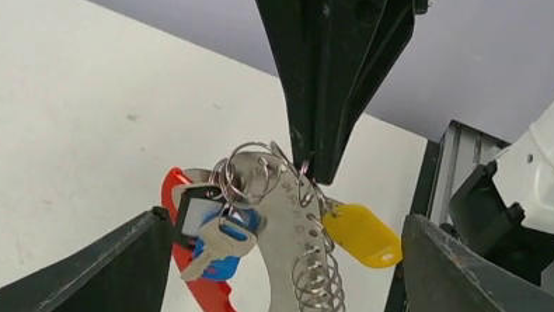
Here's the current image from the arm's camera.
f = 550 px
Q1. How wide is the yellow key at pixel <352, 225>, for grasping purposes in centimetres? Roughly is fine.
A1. 2

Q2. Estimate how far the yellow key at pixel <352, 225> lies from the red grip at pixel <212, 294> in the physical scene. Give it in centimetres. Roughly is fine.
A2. 11

